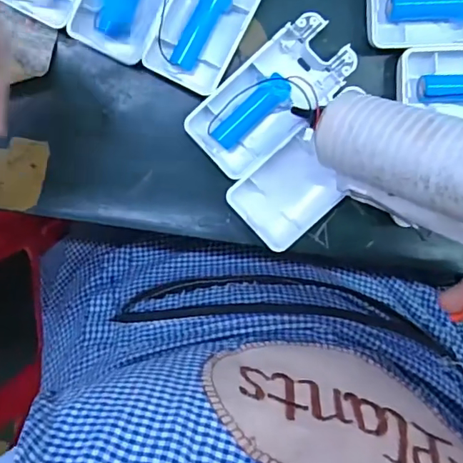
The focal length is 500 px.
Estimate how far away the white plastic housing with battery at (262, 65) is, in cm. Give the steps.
Edge pixels: (218, 166), (349, 44)
True size ~ 9.8 cm
Size in pixels = sqrt((349 - 218)**2 + (166 - 44)**2) = 179 px
Distance from the camera = focal length * true size / size in pixels = 500 * 9.8 / 179 = 27.4 cm
